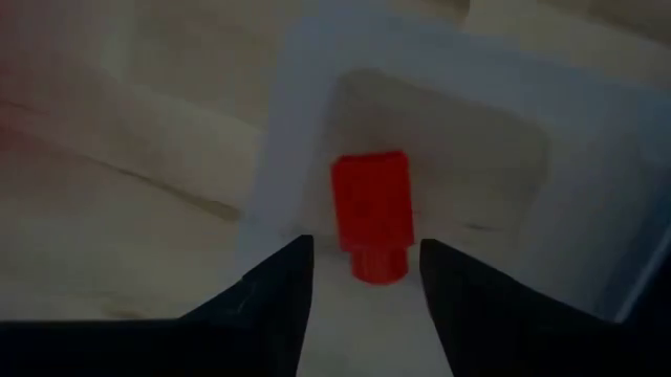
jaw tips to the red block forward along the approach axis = 3.9 centimeters
